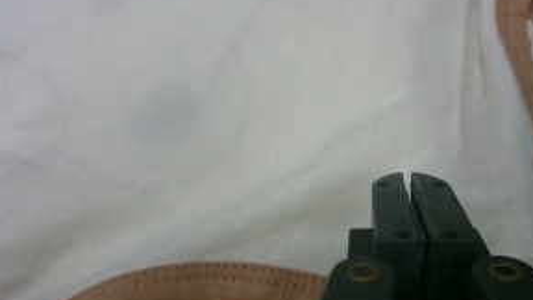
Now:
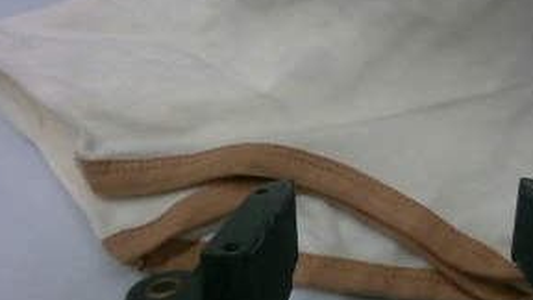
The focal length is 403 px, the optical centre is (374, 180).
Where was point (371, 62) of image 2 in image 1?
[248, 88]
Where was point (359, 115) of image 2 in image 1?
[254, 171]
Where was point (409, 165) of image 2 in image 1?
[333, 224]
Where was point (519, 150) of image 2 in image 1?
[454, 163]
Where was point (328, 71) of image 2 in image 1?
[197, 118]
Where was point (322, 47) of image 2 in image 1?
[180, 84]
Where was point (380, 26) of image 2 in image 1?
[247, 31]
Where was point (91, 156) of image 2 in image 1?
out of view
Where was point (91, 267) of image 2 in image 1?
out of view
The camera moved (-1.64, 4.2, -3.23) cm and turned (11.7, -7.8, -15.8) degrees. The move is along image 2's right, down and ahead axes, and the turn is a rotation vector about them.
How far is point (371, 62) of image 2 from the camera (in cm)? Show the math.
Same point in image 1: (248, 88)
Lens distortion: small
Corrected for the turn = (248, 88) rotated by (-11.7, 7.8, 15.8) degrees = (325, 151)
Parallax in y = 151 - 62 = 89 px
Pixels from centre = 151 - 180 = -29 px
Depth = (focal length * move down - pixels from centre * move ahead) / parallax = (403 * 4.2 - (-29) * (-3.23)) / 89 = (1692.6 - 93.67) / 89 = 1598.93 / 89 = 18.0 cm
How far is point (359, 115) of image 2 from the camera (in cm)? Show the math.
Same point in image 1: (254, 171)
Lens distortion: small
Corrected for the turn = (254, 171) rotated by (-11.7, 7.8, 15.8) degrees = (306, 228)
Parallax in y = 228 - 115 = 113 px
Pixels from centre = 228 - 180 = 48 px
Depth = (focal length * move down - pixels from centre * move ahead) / parallax = (403 * 4.2 - 48 * (-3.23)) / 113 = (1692.6 - (-155.04)) / 113 = 1847.64 / 113 = 16.4 cm
